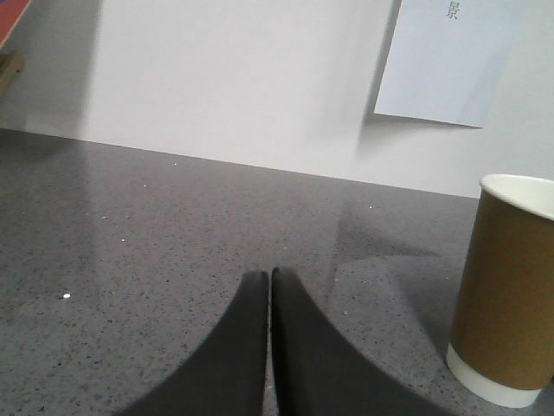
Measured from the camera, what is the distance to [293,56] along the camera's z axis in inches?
25.28

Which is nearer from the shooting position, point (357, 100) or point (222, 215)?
point (222, 215)

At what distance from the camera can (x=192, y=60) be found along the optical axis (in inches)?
25.31

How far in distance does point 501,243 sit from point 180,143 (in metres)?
0.525

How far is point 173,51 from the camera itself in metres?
0.639

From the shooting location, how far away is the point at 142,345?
260mm

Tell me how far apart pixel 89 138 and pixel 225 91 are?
0.229 metres

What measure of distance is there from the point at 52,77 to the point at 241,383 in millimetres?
694

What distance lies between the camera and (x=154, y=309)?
294mm

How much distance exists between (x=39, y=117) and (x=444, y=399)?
0.663 meters

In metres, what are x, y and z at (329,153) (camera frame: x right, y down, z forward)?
(0.103, -0.061, 0.690)

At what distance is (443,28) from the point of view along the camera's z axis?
0.598 metres

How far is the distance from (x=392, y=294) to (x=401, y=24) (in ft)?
1.264

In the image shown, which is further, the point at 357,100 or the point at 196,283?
the point at 357,100

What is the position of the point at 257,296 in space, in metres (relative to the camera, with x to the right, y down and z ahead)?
(-0.002, 0.024, 0.098)

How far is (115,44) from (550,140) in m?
0.694

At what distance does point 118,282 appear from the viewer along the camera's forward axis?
31.9 centimetres

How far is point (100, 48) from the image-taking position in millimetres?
637

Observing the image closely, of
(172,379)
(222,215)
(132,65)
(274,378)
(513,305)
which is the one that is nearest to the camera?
(172,379)

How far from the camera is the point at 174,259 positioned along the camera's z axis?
0.358 metres

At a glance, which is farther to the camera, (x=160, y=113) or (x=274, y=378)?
(x=160, y=113)

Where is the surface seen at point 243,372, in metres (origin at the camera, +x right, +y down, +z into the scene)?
(-0.004, 0.029, 0.070)

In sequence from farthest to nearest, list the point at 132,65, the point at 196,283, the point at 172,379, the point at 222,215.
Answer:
the point at 132,65, the point at 222,215, the point at 196,283, the point at 172,379
